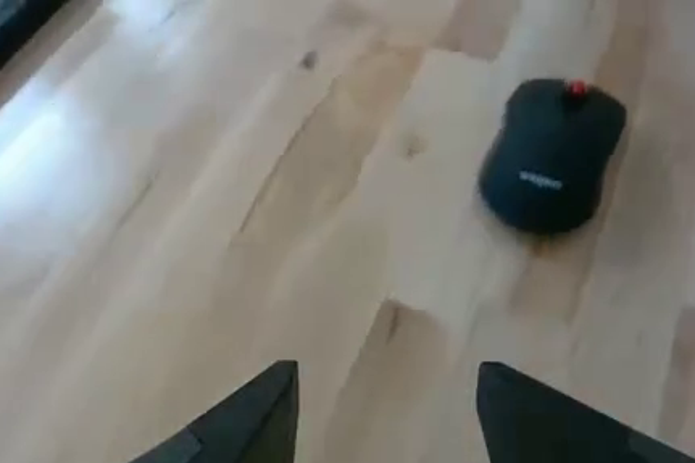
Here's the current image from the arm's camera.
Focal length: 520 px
the mouse along-axis offset from the jaw tips: 0.155 metres
the mouse left-right offset from the gripper axis: Right by 0.085 metres
